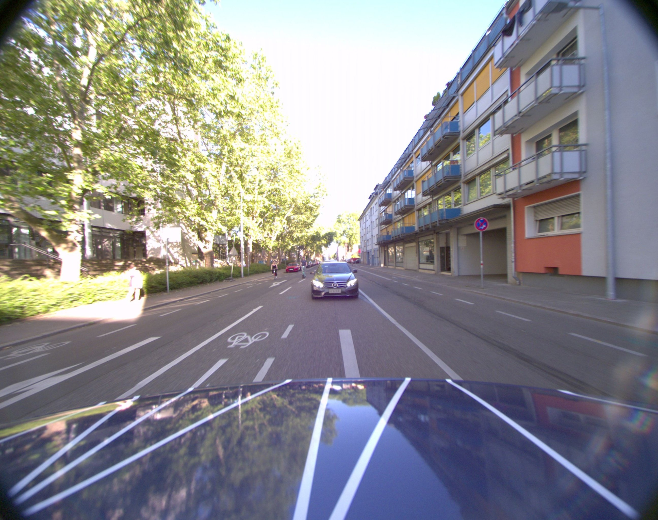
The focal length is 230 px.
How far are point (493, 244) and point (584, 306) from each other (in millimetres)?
10324

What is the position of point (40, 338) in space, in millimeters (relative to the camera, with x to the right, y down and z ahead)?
(-7156, 1878, 5704)

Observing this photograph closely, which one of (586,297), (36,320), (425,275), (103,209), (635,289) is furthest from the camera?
(103,209)

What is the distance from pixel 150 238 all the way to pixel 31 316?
71.5 ft

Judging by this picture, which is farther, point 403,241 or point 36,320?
point 403,241

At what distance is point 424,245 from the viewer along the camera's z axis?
73.4ft

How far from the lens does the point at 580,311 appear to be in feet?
20.7

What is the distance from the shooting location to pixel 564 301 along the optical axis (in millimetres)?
7520

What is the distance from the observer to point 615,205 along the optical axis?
6.68m

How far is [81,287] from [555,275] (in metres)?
18.1

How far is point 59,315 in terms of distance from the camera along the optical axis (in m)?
7.58

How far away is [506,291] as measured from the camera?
9825 mm

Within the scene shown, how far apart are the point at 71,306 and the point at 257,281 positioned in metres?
13.6

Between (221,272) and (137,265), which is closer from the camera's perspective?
(221,272)

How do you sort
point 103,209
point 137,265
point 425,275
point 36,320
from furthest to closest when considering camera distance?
point 103,209 > point 137,265 > point 425,275 > point 36,320

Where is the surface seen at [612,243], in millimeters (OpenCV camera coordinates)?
(8148, -560, 6665)

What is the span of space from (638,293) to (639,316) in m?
1.35

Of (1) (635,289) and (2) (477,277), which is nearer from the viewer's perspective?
(1) (635,289)

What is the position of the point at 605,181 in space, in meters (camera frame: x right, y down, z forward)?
(8.26, -2.43, 6.95)

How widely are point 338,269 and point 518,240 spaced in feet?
26.3

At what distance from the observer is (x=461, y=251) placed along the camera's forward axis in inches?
630

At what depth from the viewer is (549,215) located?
9039 millimetres

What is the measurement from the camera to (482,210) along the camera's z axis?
12.8 meters
